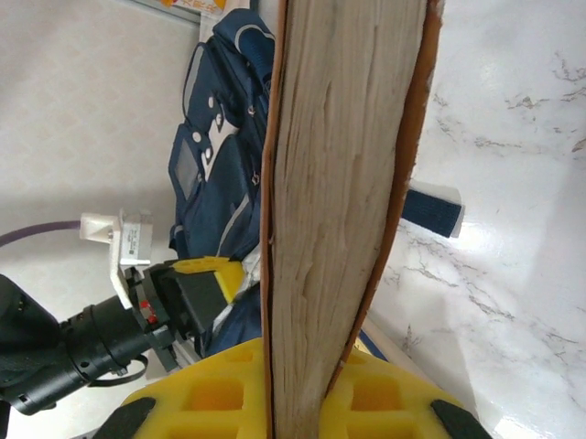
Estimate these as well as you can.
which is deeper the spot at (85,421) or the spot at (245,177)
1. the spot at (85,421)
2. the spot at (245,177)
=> 1
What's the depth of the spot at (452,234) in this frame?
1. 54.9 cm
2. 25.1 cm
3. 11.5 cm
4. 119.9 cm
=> 2
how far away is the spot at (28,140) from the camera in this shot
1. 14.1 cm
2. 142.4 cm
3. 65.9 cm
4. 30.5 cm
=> 3
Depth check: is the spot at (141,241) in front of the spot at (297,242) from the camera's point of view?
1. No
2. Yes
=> 1
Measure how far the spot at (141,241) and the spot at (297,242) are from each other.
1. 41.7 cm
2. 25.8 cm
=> 2
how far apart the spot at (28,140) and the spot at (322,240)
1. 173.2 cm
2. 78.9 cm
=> 2
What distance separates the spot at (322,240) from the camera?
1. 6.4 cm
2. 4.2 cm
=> 1
